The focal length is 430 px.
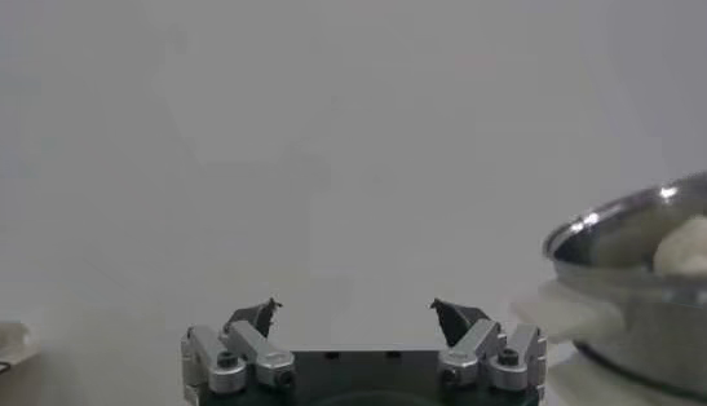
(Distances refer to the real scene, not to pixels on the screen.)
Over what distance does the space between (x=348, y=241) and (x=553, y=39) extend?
0.41 meters

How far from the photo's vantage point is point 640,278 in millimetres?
240

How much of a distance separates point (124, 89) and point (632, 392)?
2.146 ft

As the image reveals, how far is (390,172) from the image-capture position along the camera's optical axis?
0.62 metres

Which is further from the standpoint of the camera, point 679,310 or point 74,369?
point 74,369

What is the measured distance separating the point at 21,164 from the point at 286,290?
419mm

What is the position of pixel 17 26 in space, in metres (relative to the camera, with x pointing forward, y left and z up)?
(0.576, 0.474, 0.249)

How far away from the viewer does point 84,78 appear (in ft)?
1.92

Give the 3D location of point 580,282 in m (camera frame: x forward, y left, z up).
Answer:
(0.280, -0.147, -0.051)

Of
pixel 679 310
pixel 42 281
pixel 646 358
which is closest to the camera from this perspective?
pixel 679 310

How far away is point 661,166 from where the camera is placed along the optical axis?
64.0cm

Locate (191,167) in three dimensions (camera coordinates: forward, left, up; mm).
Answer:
(599, 232, 51)

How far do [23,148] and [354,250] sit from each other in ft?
1.62

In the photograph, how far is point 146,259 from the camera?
0.60 m

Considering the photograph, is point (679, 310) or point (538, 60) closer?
point (679, 310)

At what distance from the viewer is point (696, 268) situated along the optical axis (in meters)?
0.28

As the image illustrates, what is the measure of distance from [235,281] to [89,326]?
8.86 inches

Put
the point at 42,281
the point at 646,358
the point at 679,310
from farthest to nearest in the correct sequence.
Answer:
1. the point at 42,281
2. the point at 646,358
3. the point at 679,310

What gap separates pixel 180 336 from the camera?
0.61 metres

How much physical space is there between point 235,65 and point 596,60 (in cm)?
51.7

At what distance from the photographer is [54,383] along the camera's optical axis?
596 mm

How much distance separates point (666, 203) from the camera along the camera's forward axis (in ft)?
1.33

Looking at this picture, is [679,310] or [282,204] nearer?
[679,310]
